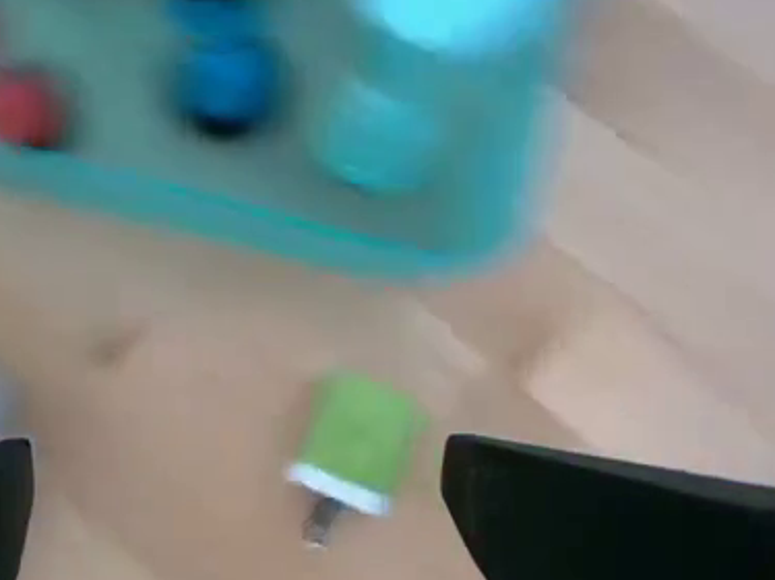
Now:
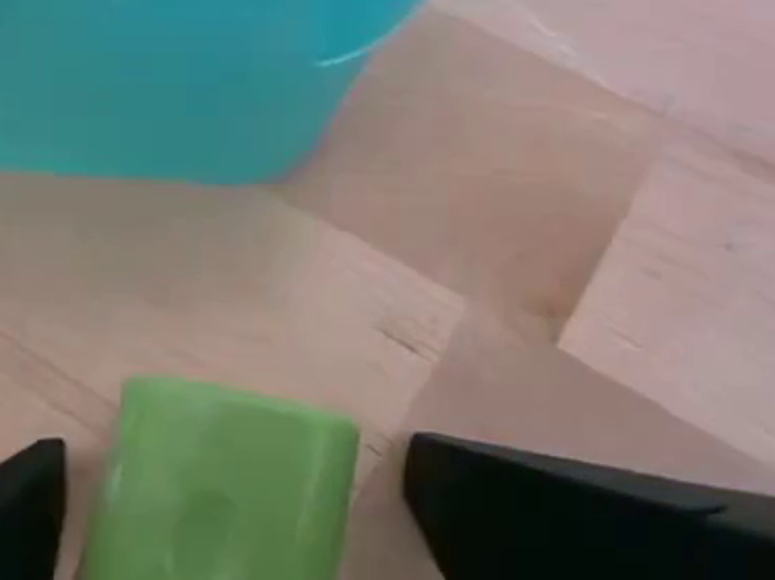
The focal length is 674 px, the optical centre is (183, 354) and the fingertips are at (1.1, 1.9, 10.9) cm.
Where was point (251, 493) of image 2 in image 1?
[376, 429]
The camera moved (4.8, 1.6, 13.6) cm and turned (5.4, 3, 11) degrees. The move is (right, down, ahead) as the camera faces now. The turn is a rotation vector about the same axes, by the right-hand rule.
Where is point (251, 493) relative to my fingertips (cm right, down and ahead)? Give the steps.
Same point in image 1: (376, 429)
Lens distortion: small
With the camera's turn undone = (376, 429) rotated by (-5.4, -3, -11) degrees = (357, 457)
Disparity in x = 357 - 251 = 106 px
Pixels from centre = 357 - 183 = 174 px
Depth = (focal length * move right - pixels from centre * move ahead) / disparity = (674 * 4.8 - 174 * 13.6) / 106 = (3235.2 - 2366.4) / 106 = 868.8 / 106 = 8.2 cm
Right of the camera = (x - centre x) * depth / focal length = (251 - 183) * 8.2 / 674 = 0.8 cm
Down from the camera = (y - centre y) * depth / focal length = (493 - 354) * 8.2 / 674 = 1.7 cm
From the fingertips = (right, down, depth) - fingertips = (0.8, 1.7, 8.2) - (1.1, 1.9, 10.9) = (-0.3, -0.2, -2.7) cm
Would closing now pinch that exact spot? maybe
